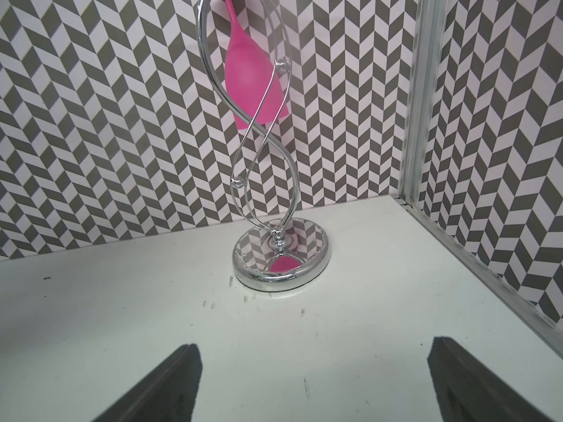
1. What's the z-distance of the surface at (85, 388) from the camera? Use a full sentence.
Along the camera's viewing axis, the surface at (85, 388) is 23.8 cm out.
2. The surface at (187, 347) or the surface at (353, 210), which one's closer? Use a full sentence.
Of the surface at (353, 210) and the surface at (187, 347), the lower depth value goes to the surface at (187, 347).
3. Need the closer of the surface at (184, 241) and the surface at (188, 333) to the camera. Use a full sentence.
Depth-wise, of the surface at (184, 241) and the surface at (188, 333), the nearer is the surface at (188, 333).
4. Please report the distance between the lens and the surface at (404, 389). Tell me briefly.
The surface at (404, 389) is at a depth of 6.7 cm.
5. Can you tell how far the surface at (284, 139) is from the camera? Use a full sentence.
Relative to the camera, the surface at (284, 139) sits at a depth of 45.7 cm.
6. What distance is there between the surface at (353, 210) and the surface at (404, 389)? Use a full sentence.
A straight line from the surface at (353, 210) to the surface at (404, 389) would be 44.2 cm long.
